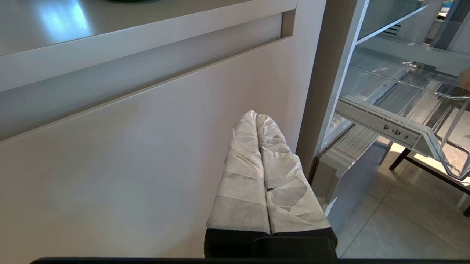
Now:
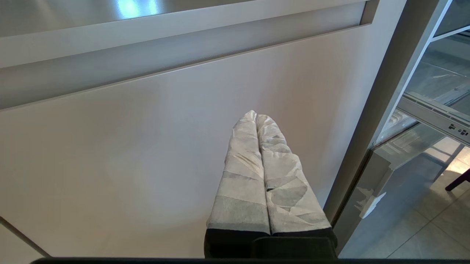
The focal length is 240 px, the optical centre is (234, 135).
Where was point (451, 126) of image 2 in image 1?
[385, 126]
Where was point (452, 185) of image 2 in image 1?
[394, 164]
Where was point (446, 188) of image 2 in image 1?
[390, 168]
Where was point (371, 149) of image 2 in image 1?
[317, 157]
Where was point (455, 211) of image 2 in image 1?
[399, 188]
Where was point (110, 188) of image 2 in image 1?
out of view
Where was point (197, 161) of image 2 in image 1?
[105, 230]
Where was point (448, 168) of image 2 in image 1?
[391, 150]
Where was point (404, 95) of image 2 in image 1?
[340, 99]
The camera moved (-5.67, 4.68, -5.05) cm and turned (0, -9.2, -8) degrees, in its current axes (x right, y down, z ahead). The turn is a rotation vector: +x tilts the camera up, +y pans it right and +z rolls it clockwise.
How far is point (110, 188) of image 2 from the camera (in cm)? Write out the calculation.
Same point in image 1: out of view, so can't triangulate
Depth ~ 26.7 cm
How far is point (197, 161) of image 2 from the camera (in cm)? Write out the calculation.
Same point in image 1: (105, 230)
Lens distortion: small
Corrected for the turn = (105, 230) rotated by (0, 9.2, 8) degrees = (140, 208)
Disparity in x = 140 - 197 = -57 px
Pixels from centre = 140 - 234 = -94 px
Depth = (focal length * move right - pixels from centre * move ahead) / disparity = (240 * (-5.67) - (-94) * (-5.05)) / (-57) = (-1360.8 - 474.7) / (-57) = -1835.5 / (-57) = 32.2 cm
